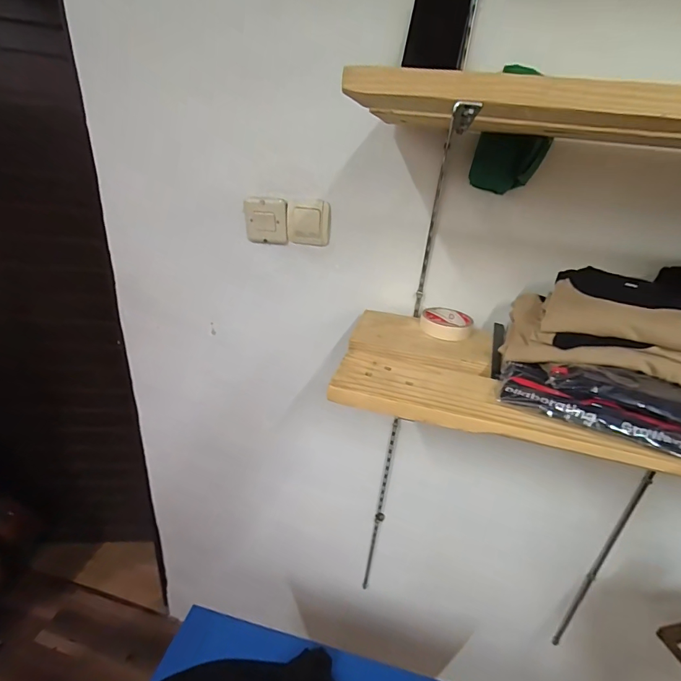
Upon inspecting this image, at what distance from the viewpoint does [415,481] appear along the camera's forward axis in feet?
3.30

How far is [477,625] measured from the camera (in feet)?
3.54

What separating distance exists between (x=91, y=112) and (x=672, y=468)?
3.520 feet

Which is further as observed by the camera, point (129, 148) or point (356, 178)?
point (129, 148)

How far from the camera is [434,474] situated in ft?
3.25

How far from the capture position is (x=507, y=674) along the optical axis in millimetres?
1037

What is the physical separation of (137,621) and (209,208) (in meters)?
1.49

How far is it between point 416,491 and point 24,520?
1.40 meters

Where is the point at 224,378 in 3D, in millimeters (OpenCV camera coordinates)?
(-296, 97, 991)

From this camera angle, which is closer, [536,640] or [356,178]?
[356,178]

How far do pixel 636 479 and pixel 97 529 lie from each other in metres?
1.94

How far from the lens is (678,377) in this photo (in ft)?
1.52

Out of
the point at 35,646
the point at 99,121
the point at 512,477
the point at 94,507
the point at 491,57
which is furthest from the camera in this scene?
the point at 94,507

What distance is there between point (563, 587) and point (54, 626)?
5.554ft

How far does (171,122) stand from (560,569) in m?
1.42

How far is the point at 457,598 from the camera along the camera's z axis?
1099 mm

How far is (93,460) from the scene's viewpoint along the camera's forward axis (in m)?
1.54

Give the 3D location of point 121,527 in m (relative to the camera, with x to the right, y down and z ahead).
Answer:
(-0.994, 0.850, 1.764)

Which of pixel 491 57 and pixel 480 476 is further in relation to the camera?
pixel 480 476

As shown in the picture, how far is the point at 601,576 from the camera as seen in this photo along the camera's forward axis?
0.89m

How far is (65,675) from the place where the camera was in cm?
126.5

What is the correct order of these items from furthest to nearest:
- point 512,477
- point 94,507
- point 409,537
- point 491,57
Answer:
point 94,507 > point 409,537 > point 512,477 > point 491,57

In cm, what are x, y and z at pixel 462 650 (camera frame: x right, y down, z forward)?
(34.4, 87.9, 110.0)
